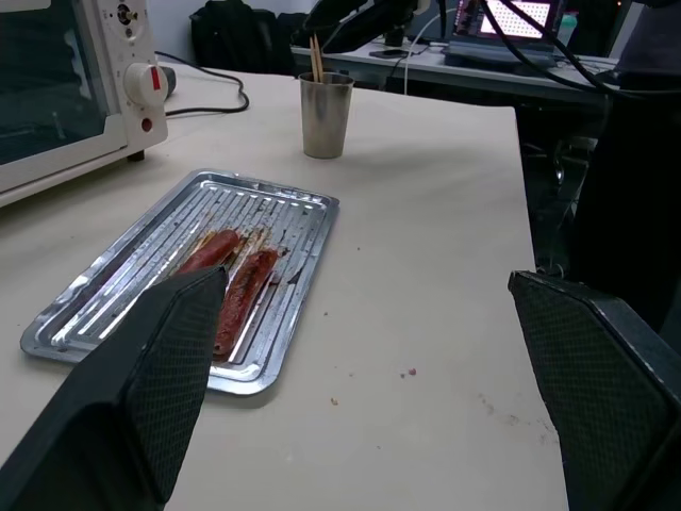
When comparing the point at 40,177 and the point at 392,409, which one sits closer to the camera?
the point at 392,409

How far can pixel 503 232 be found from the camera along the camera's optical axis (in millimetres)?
368

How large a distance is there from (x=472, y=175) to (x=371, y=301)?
0.266 m

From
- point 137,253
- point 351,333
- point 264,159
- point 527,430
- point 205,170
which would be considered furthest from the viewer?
point 264,159

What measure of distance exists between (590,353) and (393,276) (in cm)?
23.1

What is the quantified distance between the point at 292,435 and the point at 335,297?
102mm

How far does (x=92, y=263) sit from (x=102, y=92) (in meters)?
0.167

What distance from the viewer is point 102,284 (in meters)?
0.264

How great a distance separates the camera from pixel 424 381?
0.225m

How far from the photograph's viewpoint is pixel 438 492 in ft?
0.574

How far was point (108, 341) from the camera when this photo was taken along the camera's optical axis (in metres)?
0.065

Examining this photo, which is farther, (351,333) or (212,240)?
(212,240)

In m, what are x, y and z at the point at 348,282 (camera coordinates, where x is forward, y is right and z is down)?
(0.291, 0.006, 0.017)

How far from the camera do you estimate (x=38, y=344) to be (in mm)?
219

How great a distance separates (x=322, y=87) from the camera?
0.441m

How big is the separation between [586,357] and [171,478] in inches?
2.93

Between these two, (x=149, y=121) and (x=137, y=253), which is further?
(x=149, y=121)

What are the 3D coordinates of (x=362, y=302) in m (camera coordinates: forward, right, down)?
(0.275, 0.015, 0.029)

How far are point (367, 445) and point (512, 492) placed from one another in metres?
0.064

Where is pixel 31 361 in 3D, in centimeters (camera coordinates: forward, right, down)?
(21.6, -16.0, 5.4)

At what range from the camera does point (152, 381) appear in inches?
2.49

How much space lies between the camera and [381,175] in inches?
17.98

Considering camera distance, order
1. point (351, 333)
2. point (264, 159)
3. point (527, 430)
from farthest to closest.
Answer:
point (264, 159)
point (351, 333)
point (527, 430)
